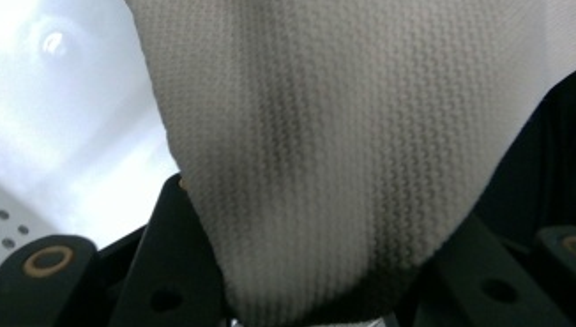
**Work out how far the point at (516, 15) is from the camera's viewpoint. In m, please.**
It's roughly 0.067 meters from the lens.

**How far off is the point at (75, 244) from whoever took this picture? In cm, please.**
6.4 centimeters from the camera.

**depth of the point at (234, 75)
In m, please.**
Its depth is about 0.064 meters.

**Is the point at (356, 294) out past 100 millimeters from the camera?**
Nope.

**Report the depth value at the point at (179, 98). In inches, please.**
Roughly 2.6 inches.

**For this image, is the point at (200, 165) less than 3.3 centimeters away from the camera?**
Nope.

